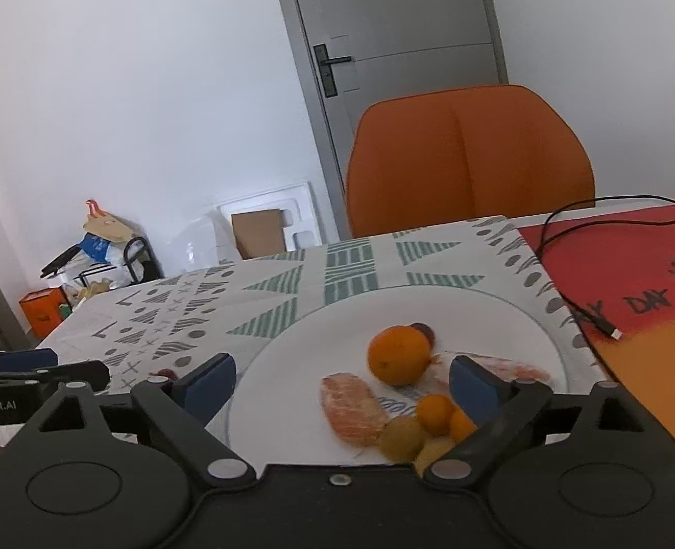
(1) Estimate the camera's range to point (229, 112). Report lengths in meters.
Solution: About 1.543m.
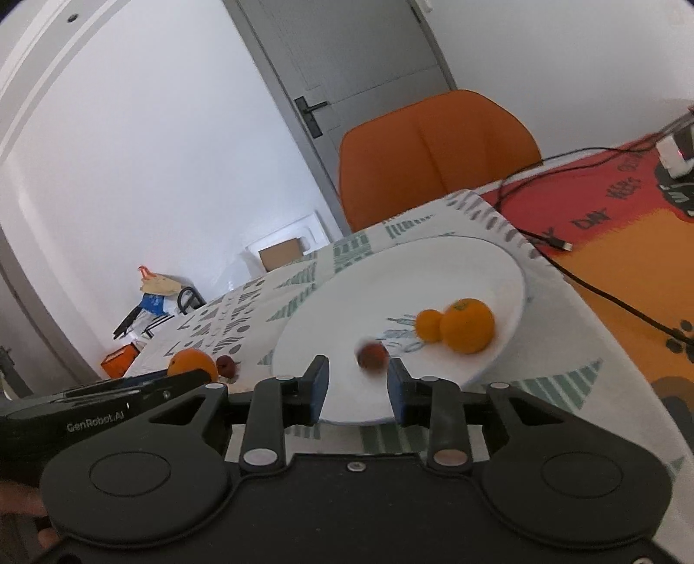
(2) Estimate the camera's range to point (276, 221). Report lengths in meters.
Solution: About 1.726m.
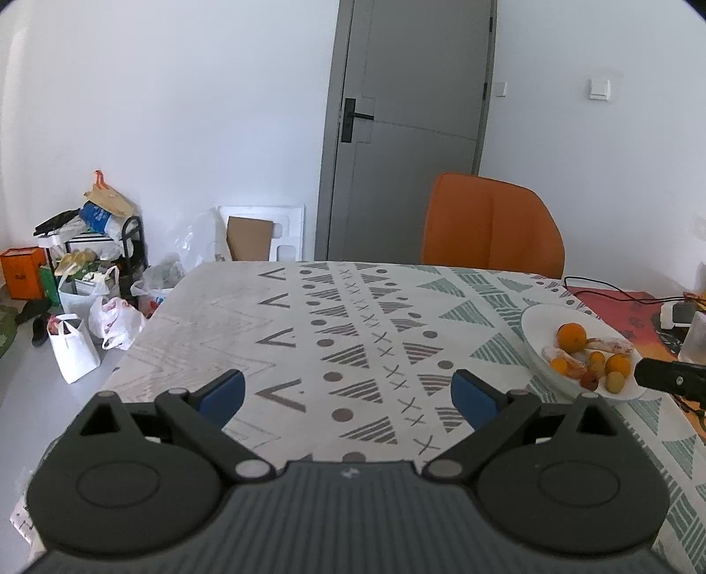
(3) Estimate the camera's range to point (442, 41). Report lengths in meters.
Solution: About 1.321m.
